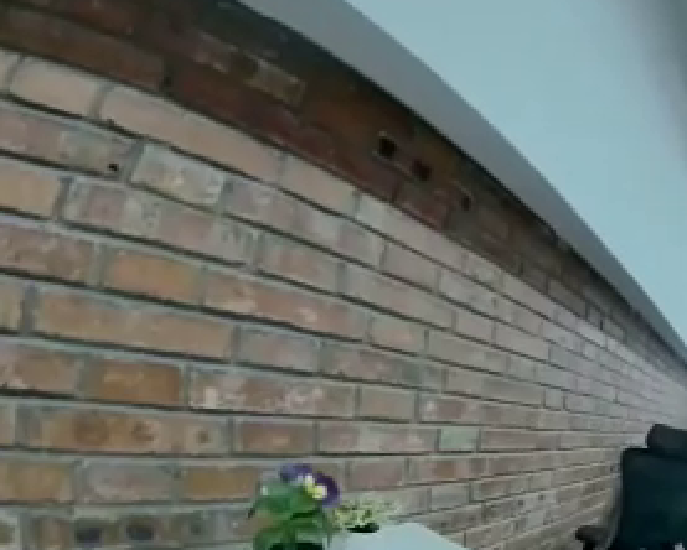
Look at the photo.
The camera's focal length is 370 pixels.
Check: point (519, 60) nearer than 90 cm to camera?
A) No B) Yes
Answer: B
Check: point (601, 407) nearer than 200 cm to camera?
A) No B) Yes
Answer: B
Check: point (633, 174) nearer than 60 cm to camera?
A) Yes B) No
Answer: B
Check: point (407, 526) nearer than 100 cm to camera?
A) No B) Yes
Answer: B
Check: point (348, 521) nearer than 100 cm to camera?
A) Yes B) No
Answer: A
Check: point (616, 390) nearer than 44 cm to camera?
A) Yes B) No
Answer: B
